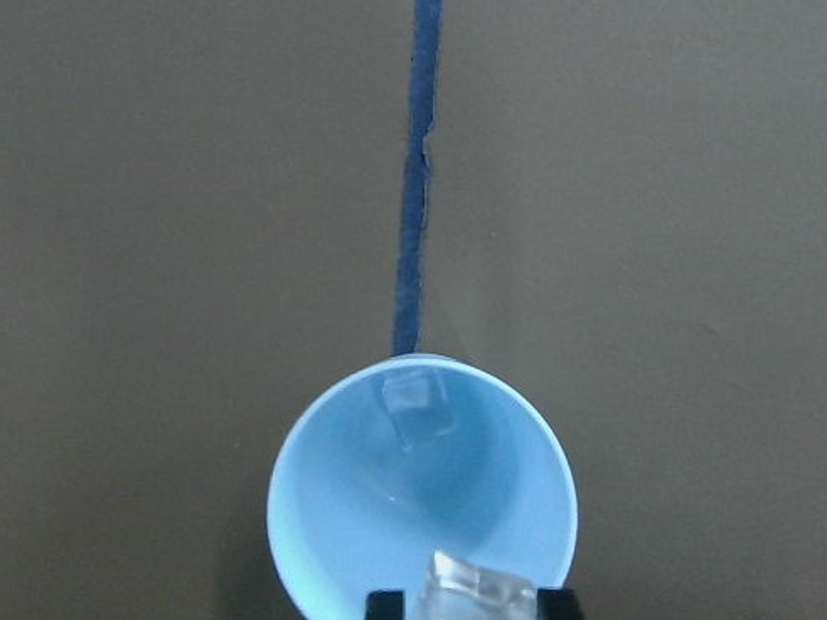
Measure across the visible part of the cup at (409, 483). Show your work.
Physical size ≈ 7.5 cm
Endpoints: (268, 509), (563, 455)
Size in pixels = √((563 - 268)² + (509 - 455)²) = 300 px
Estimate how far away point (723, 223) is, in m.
0.28
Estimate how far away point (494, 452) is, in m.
0.26
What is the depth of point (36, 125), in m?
0.28
